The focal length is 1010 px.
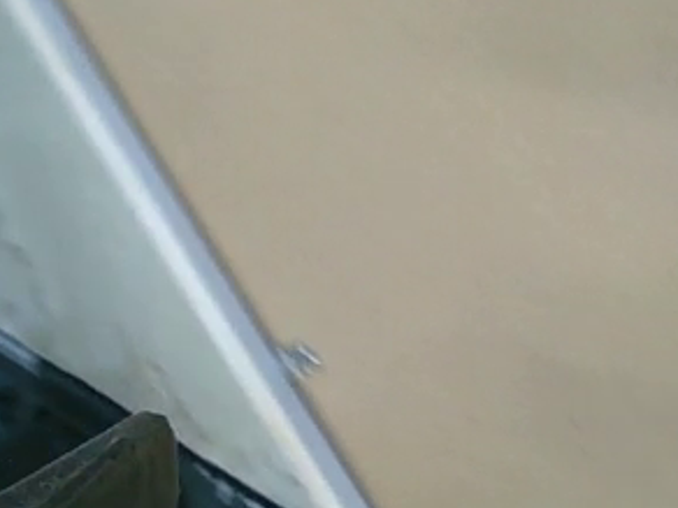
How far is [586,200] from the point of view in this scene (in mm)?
200

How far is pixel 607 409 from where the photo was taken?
0.22 metres

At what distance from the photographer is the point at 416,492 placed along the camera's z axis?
30.2 centimetres

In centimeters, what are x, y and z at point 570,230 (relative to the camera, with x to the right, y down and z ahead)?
(4.8, -0.5, 20.7)

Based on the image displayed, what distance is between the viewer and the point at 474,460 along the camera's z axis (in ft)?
0.89

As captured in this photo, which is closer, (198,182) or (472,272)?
(472,272)

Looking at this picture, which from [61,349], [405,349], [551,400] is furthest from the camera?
[61,349]

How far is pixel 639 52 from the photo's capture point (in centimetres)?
17.8

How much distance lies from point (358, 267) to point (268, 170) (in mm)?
40

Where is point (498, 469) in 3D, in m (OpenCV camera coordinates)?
(0.043, 0.058, 0.265)

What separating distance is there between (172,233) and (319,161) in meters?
0.09

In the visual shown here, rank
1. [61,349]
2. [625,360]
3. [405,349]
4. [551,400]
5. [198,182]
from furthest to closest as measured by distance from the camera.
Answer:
[61,349] → [198,182] → [405,349] → [551,400] → [625,360]

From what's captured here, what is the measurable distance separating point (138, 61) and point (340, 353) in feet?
0.35

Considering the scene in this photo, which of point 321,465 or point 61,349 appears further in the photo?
point 61,349

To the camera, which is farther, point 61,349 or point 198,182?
point 61,349

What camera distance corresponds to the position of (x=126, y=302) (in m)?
0.42

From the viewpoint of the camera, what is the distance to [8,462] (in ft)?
1.61

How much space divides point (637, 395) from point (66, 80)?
0.727 ft

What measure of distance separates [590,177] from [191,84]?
0.14m

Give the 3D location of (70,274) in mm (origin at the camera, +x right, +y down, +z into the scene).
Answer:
(-114, 10, 452)

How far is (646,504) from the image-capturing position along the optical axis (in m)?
0.22

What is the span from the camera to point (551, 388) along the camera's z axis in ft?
0.76

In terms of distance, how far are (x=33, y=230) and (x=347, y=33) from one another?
267 mm
